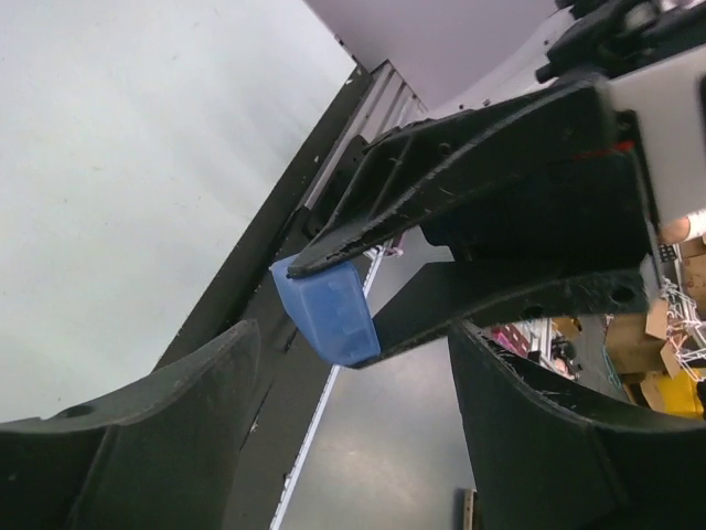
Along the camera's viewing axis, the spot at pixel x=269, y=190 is 491 mm out.
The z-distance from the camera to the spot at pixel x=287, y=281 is 173 mm.
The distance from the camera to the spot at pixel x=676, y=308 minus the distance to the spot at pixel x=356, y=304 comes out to 3671 mm.
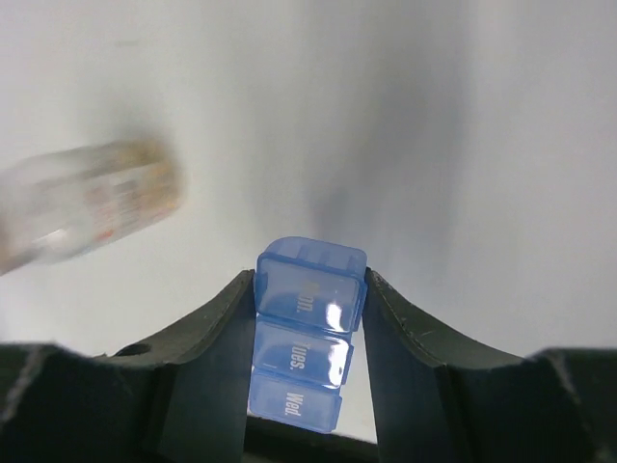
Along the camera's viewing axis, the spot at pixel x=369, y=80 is 159 mm out.
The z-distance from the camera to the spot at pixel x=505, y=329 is 173 mm.
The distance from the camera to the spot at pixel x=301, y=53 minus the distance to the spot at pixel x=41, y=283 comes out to -160 mm.
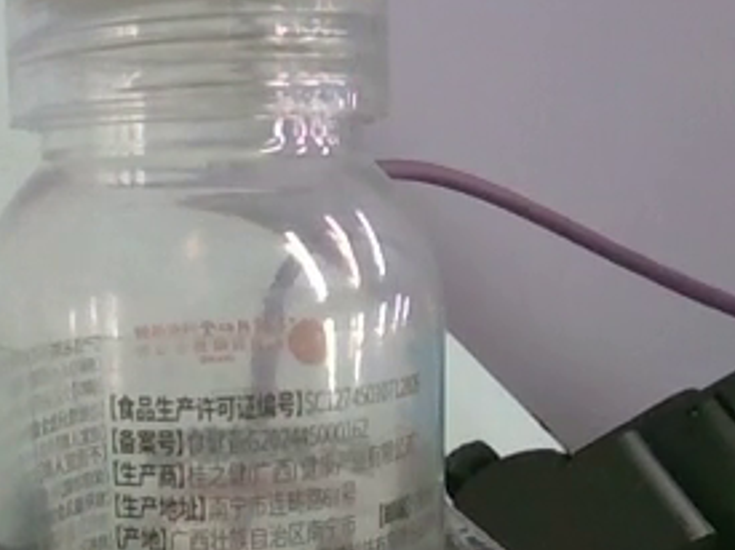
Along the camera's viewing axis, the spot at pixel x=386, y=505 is 105 mm out.
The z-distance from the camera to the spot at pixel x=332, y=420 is 101 mm.
